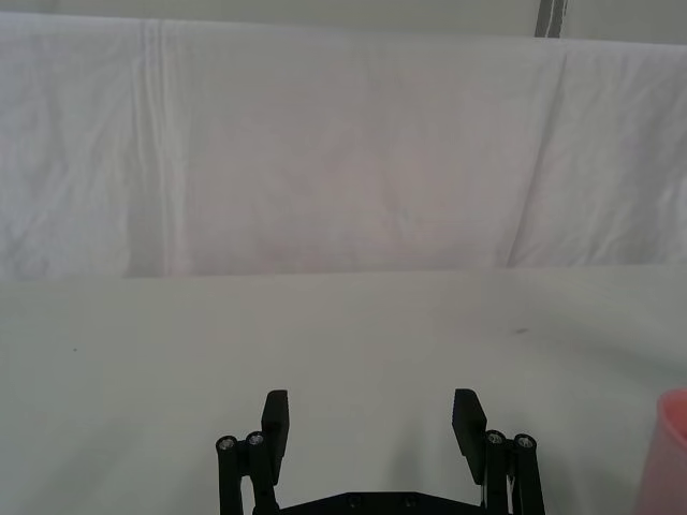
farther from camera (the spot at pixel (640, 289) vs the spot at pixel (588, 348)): the spot at pixel (640, 289)
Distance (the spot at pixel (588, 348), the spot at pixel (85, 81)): 24.6 inches
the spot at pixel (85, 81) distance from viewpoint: 19.0 inches
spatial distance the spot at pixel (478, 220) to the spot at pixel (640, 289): 9.0 inches
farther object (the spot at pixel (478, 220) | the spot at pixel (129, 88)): the spot at pixel (478, 220)
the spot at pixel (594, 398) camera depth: 14.6 inches
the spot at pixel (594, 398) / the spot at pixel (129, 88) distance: 22.9 inches
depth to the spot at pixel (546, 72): 21.2 inches
